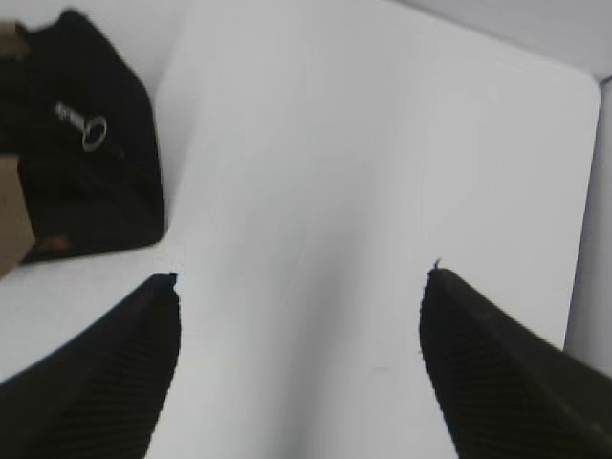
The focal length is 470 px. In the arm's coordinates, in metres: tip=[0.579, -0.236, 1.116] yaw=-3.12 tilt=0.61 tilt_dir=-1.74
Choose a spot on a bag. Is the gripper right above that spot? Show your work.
Bag: at (97, 191)
Spot straight below the gripper: (252, 297)
Error right in the picture ~ -0.126 m
Error up in the picture ~ 0.086 m
Picture right, in the arm's axes = (cos(yaw), sin(yaw)) = (cos(-3.12), sin(-3.12)) = (-1.000, -0.022)
Picture up, in the arm's axes = (-sin(yaw), cos(yaw)) = (0.022, -1.000)
Move = error right * picture right + error up * picture up = -0.126 * (-1.000, -0.022) + 0.086 * (0.022, -1.000) = (0.128, -0.083) m
Target = tip + move = (0.579, -0.236) + (0.128, -0.083) = (0.707, -0.319) m
Distance to move = sqrt(0.128**2 + (-0.083)**2) = 0.153 m
Lined up (within 0.02 m)? 0.153 >= 0.02, so no
